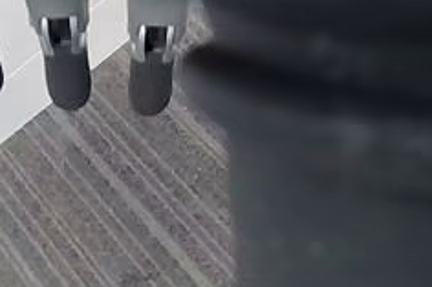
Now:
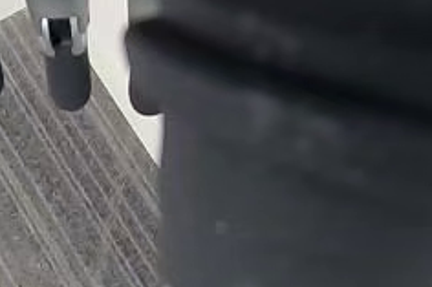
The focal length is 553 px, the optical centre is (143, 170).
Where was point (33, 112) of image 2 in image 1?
hidden
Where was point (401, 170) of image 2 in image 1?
on the gripper
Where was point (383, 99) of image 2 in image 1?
on the gripper
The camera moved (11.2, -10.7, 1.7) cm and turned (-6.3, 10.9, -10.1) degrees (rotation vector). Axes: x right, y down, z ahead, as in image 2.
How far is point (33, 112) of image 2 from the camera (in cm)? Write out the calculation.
Same point in image 1: hidden, so can't triangulate
Depth by eye ≈ 65.4 cm
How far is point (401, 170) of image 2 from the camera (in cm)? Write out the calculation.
Same point in image 1: it moves with the camera, so can't triangulate
Depth by eye ≈ 5.2 cm
